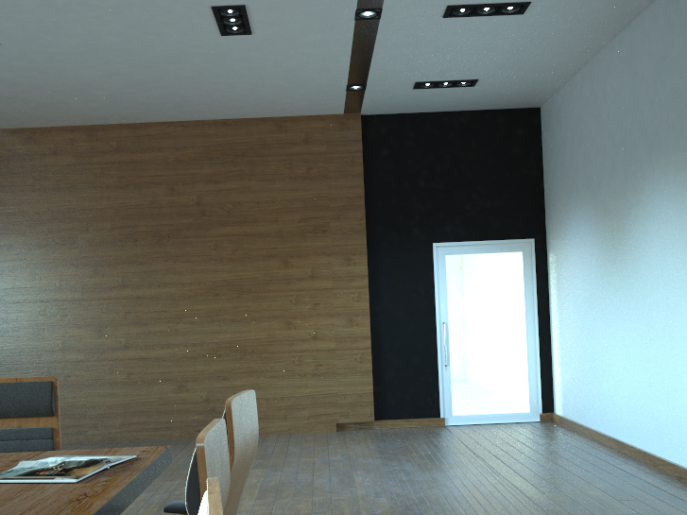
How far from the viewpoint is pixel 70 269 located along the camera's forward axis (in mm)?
9715

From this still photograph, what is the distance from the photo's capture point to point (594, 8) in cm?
685

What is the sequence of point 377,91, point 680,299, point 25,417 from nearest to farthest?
point 25,417 → point 680,299 → point 377,91

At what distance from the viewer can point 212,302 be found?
9.73 m

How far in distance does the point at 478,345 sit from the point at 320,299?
76.9 inches

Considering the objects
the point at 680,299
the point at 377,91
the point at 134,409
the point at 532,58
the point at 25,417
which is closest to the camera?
the point at 25,417

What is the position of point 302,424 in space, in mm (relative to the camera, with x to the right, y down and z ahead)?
(-475, 1954, 9668)

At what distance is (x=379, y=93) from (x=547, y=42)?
6.68ft

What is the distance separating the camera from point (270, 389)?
9.68 m

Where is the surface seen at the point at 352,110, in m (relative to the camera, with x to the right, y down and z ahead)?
(0.09, -1.69, 9.79)

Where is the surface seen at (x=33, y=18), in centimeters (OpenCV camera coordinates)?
(-235, -180, 640)

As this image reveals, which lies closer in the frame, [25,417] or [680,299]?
[25,417]

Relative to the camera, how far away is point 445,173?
10.0 m

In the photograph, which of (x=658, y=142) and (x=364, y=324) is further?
(x=364, y=324)

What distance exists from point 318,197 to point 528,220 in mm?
2495

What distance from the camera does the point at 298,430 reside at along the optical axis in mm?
9630

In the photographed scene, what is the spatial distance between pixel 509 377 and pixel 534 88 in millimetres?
3309

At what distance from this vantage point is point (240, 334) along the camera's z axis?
972 cm

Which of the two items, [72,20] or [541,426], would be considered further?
[541,426]

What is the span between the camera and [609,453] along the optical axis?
7606 millimetres

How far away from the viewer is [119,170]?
981cm

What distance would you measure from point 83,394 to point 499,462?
497cm

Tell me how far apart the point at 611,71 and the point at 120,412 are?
6386 millimetres
